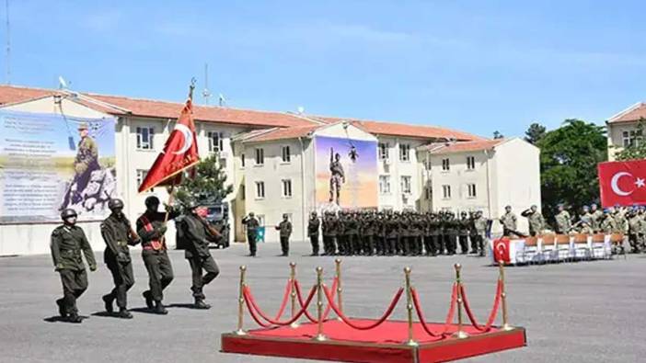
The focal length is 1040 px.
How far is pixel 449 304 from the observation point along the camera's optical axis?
1652 centimetres

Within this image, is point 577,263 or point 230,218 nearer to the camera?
point 577,263

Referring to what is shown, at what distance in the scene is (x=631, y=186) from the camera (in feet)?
113

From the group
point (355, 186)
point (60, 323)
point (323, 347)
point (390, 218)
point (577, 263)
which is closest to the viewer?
point (323, 347)

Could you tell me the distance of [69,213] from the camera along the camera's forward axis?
15.5m

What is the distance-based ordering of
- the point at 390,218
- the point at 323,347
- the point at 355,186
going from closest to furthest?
the point at 323,347
the point at 390,218
the point at 355,186

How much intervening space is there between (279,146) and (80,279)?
53.7m

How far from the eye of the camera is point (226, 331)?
44.3ft

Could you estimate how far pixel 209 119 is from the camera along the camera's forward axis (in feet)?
225

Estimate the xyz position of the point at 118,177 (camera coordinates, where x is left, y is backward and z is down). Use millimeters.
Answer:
(12041, -60969, -216)

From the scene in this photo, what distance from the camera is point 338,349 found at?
10.7m

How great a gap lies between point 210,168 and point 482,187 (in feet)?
70.9

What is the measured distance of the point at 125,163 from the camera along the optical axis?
62062 mm

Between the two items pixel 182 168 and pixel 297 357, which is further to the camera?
pixel 182 168

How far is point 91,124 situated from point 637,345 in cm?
4858

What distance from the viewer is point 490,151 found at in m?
75.4

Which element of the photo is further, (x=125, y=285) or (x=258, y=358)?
(x=125, y=285)

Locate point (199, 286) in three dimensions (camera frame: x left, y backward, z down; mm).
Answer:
(2009, -16828, 1703)

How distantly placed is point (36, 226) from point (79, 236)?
39275mm

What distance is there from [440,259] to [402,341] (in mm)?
22541

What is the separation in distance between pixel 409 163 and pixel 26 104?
34.2 meters

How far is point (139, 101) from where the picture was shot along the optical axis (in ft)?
222

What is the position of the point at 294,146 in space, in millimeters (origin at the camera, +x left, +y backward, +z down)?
(1853, -68438, -2308)
